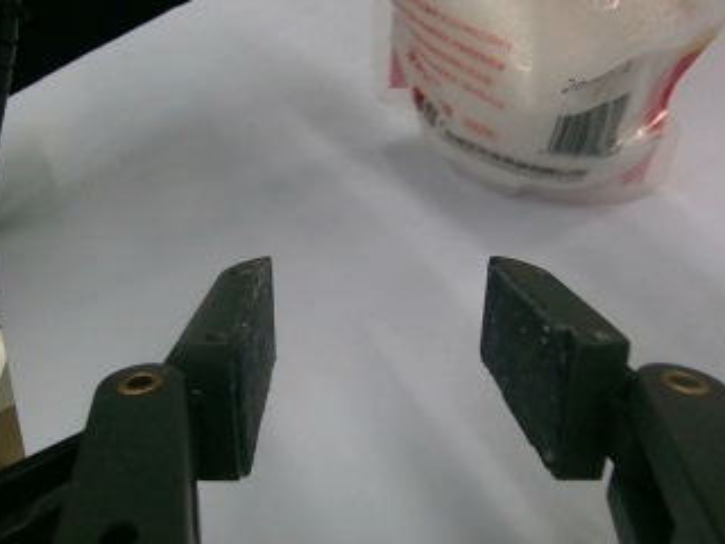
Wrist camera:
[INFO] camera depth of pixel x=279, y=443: 17.1 cm
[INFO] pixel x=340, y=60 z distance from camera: 29.1 cm
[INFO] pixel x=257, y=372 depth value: 8.6 cm
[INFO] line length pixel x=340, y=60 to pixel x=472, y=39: 15.4 cm
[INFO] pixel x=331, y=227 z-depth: 22.1 cm
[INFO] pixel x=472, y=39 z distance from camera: 15.4 cm
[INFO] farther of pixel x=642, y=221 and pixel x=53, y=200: pixel x=53, y=200
